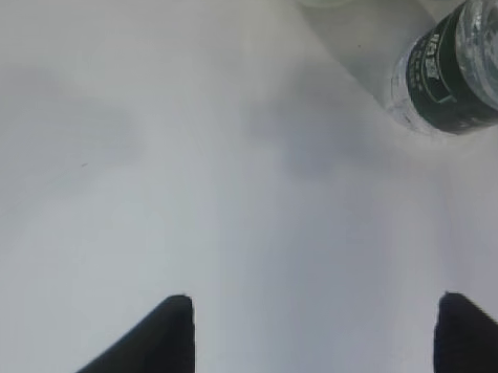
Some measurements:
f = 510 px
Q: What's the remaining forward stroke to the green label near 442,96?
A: Approx. 13 centimetres.
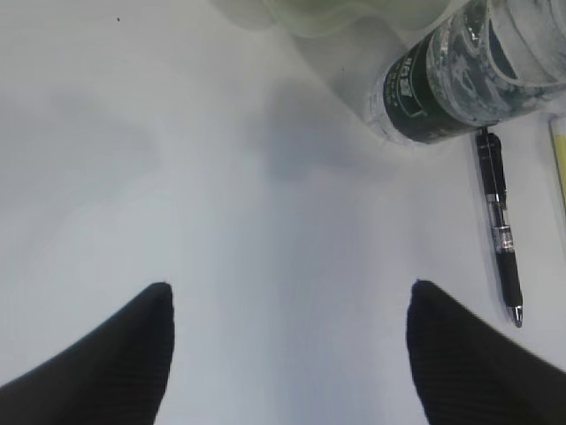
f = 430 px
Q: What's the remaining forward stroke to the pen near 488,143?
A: Approx. 20 centimetres.
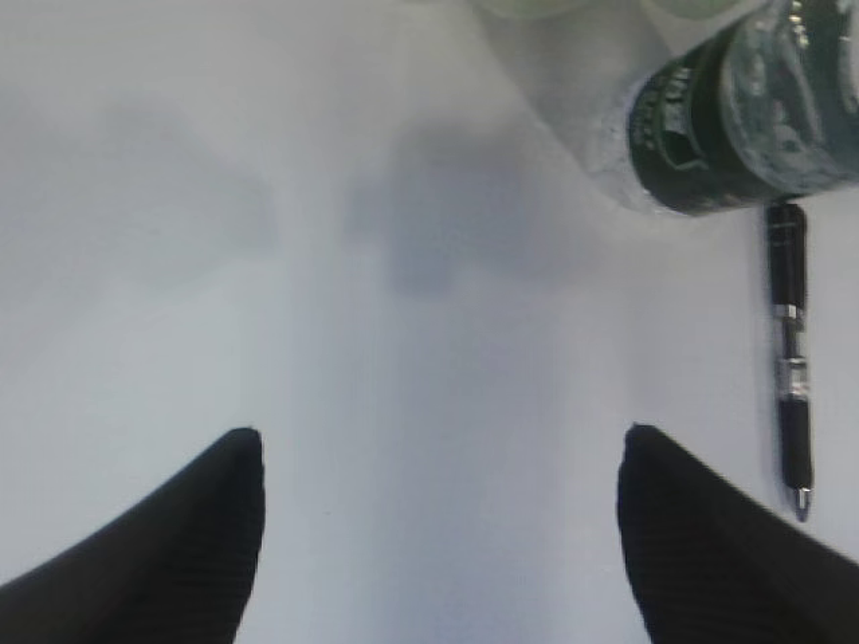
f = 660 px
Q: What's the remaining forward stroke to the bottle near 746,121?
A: Approx. 8 centimetres.
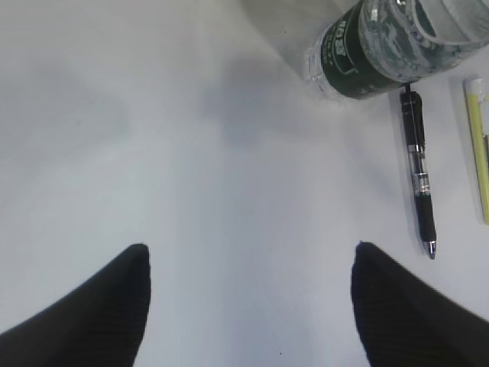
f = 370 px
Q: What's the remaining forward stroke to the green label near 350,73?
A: Approx. 13 centimetres.
